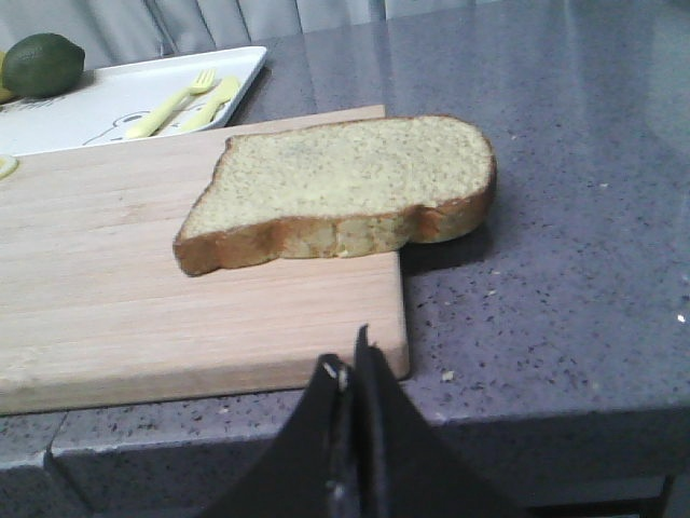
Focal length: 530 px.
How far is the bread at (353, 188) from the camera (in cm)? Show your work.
Real span ~ 13.9 cm
Edges: (194, 207), (494, 172)
Span in pixels = sqrt((494 - 194)**2 + (207 - 172)**2) = 302 px
Depth = focal length * real span / span in pixels = 530 * 13.9 / 302 = 24.4 cm
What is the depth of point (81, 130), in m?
0.49
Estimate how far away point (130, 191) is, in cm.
32.0
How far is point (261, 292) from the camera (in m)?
0.22
